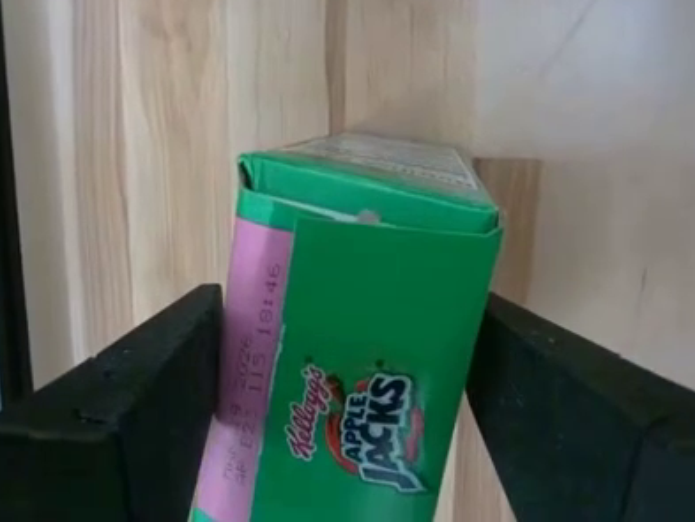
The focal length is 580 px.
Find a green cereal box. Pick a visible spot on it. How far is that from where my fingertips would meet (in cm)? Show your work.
Where the fingertips would meet: pixel (341, 309), depth ≈ 11.0 cm
Green cereal box: pixel (363, 326), depth ≈ 8.6 cm
Forward = object depth − fingertip depth = 8.6 − 11.0 = -2.4 cm
Right of the fingertips ≈ 0.1 cm
Down from the fingertips ≈ -0.2 cm
Distance = √(forward² + right² + down²) = √((-2.4)² + 0.1² + (-0.2)²) = 2.4 cm
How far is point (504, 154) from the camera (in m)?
0.191
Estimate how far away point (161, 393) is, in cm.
7.0
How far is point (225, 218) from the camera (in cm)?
22.0
